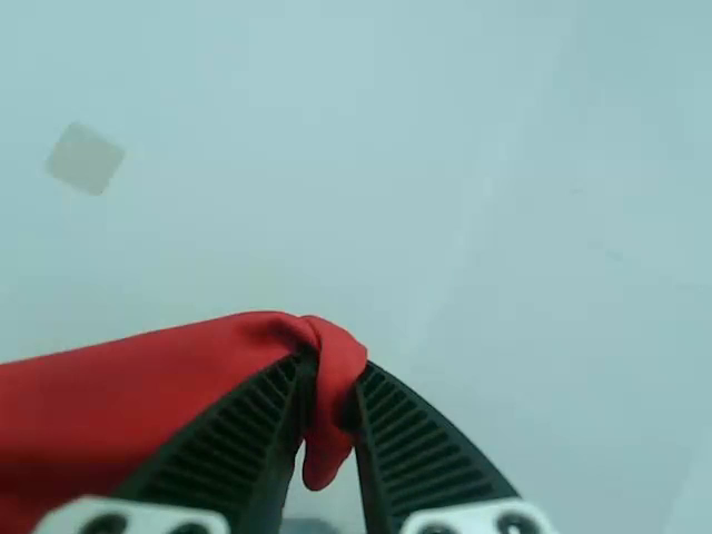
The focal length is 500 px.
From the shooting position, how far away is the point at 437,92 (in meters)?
0.600

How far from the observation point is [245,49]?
1.871ft

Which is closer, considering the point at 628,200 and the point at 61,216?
the point at 61,216

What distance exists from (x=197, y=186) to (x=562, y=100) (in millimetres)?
446

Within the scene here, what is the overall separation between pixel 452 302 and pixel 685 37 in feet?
1.516

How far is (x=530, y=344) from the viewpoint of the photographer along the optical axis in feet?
1.884

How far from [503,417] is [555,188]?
276 millimetres

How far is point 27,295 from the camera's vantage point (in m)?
0.521

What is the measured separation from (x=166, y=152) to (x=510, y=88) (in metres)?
0.407

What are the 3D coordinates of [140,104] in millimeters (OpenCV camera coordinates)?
(-241, -174, 536)

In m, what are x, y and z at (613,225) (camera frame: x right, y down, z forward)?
(0.296, -0.051, 0.604)

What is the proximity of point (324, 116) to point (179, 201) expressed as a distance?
18.9cm

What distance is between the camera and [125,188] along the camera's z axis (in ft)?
1.762

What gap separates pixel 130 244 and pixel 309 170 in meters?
0.210

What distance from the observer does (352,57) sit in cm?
59.0

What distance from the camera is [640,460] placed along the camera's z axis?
57.4 cm

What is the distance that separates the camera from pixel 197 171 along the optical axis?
556 mm

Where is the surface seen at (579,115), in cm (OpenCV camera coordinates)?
(25.9, -18.6, 61.6)

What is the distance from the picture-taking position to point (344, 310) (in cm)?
55.9
